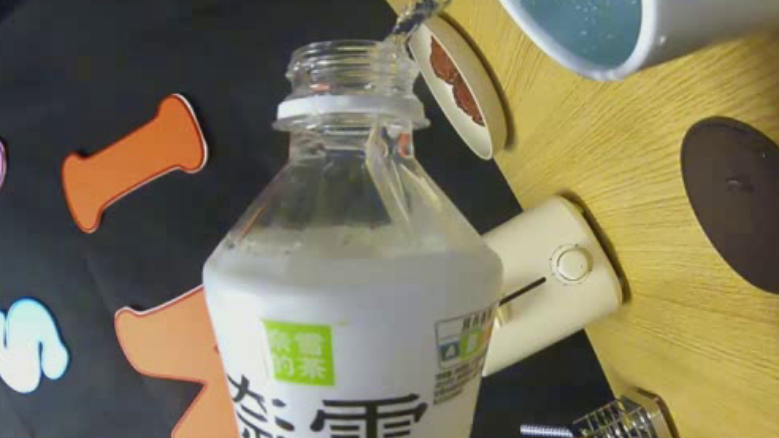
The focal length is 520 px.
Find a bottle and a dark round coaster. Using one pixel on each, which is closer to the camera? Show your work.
Bottle: at (354, 267), depth ≈ 7.7 cm
Dark round coaster: at (743, 180), depth ≈ 16.5 cm
Comparison: 7.7 < 16.5
Closer: bottle
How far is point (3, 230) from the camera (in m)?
0.90
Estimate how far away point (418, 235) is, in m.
0.08
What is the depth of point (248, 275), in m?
0.08
